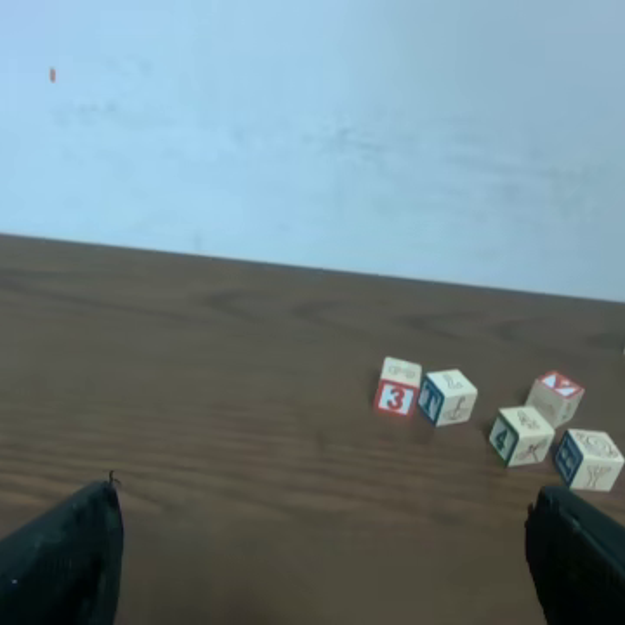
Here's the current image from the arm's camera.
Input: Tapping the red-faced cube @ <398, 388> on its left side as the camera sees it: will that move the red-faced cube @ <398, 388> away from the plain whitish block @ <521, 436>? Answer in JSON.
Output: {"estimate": "no"}
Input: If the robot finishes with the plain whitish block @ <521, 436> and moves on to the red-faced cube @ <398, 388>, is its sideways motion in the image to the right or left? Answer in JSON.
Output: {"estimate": "left"}
